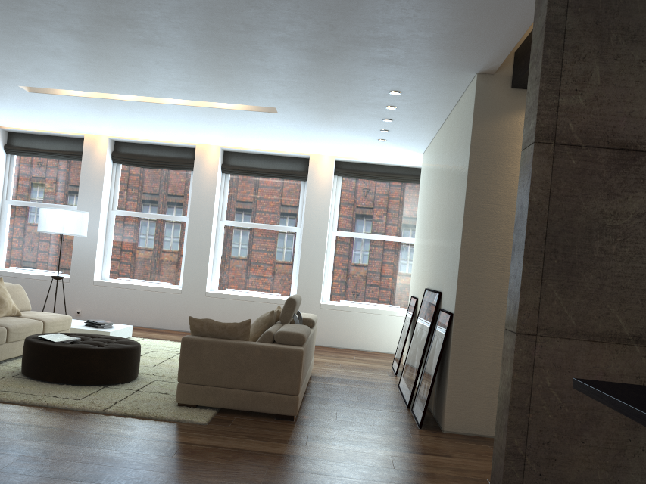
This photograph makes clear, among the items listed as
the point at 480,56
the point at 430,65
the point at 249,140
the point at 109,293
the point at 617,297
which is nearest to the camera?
the point at 617,297

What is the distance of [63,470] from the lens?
12.0 ft

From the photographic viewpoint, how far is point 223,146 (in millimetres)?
10759

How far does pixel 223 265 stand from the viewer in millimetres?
11019

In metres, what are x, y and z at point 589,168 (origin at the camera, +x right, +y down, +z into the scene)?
(1.39, -0.38, 3.55)

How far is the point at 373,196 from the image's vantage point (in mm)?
11014

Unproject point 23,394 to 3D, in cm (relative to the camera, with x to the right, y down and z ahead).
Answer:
(-238, 121, 527)

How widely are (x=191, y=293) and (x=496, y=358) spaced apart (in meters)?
6.23

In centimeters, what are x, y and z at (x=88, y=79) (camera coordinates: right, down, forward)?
(-248, -172, 710)

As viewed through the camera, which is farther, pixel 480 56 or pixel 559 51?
pixel 480 56

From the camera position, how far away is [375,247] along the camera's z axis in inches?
431

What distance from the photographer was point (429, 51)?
522cm

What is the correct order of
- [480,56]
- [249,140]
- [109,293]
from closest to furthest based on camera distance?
[480,56] → [249,140] → [109,293]

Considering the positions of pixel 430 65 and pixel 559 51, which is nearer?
pixel 559 51

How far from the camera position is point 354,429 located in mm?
5311

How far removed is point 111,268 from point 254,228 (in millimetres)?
2473

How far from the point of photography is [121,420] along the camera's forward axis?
16.0ft

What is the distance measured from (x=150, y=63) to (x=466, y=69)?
2.88 metres

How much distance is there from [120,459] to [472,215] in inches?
131

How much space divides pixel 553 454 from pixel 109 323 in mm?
6526

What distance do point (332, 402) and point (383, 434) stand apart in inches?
43.1
